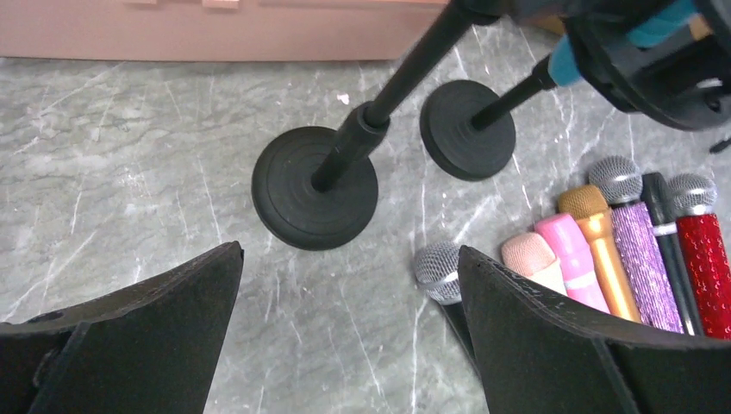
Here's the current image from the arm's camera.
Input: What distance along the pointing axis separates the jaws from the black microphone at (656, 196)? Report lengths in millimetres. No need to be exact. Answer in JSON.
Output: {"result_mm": 197}
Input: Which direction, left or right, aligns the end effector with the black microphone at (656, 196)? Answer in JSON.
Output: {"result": "right"}
